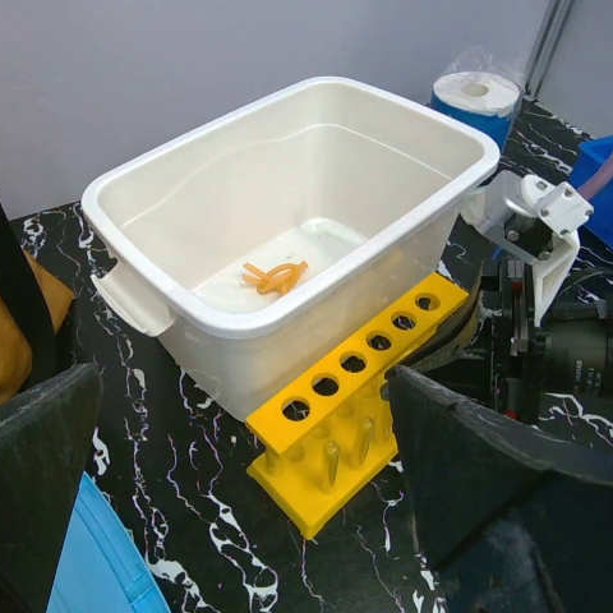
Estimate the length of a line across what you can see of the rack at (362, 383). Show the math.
Real size ≈ 24.4 cm
Edge pixels: (267, 491), (465, 292)
Size in the image = √((465 − 267)² + (491 − 292)²) = 281 px
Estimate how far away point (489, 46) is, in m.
0.82
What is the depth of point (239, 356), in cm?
37.1
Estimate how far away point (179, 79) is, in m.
0.66
